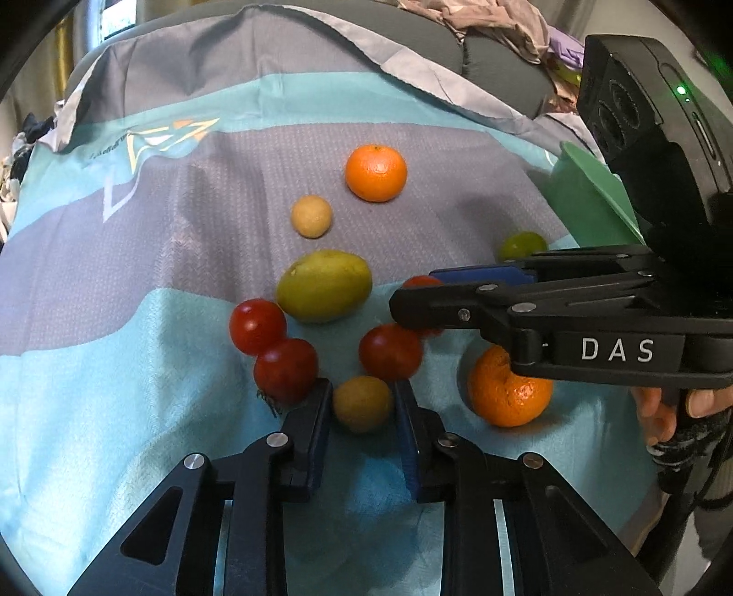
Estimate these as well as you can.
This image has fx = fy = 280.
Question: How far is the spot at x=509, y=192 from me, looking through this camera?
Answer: Its depth is about 0.215m.

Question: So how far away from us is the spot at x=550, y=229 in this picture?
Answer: Its depth is about 0.192m.

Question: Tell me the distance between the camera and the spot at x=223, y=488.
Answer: Around 0.060m.

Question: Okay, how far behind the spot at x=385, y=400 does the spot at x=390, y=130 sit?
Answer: Something like 0.115m.

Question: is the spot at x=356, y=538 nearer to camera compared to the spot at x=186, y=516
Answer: nope

